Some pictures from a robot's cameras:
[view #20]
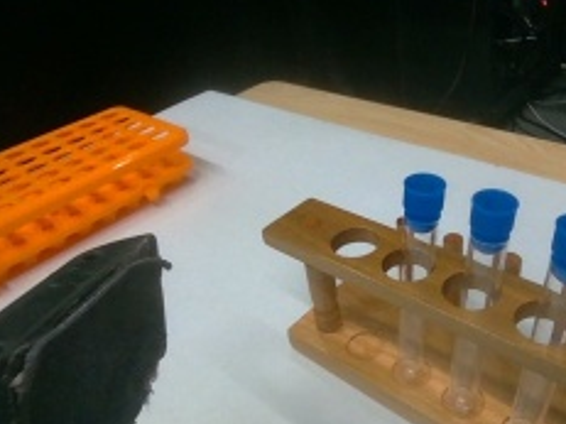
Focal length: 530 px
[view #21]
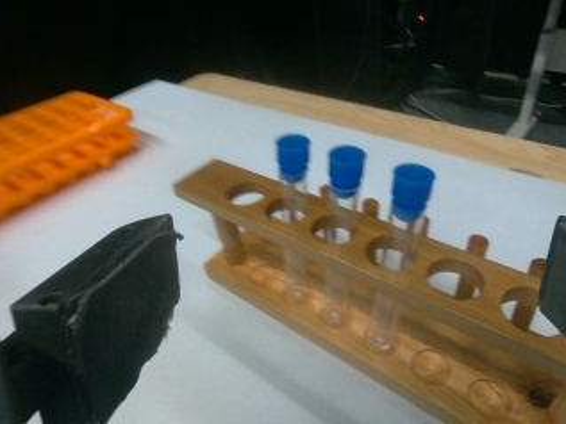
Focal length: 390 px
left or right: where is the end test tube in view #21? right
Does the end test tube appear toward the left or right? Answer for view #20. right
